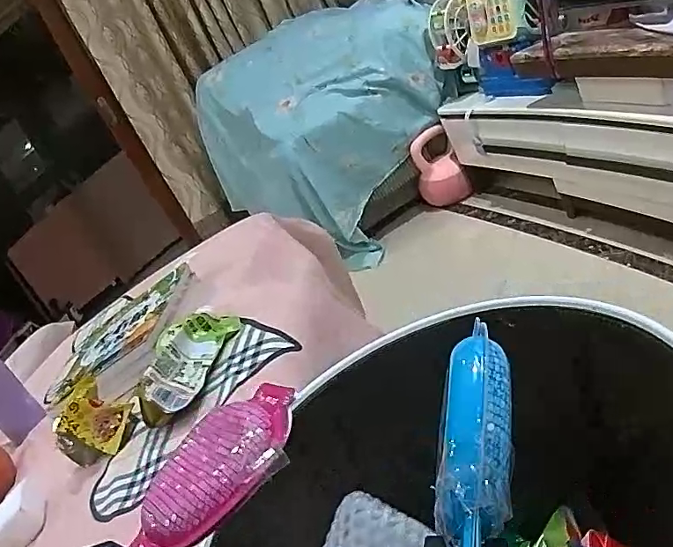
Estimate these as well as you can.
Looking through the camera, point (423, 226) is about 1.72 m away.
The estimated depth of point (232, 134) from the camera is 2.10 m.
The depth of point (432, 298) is 1.34 m.
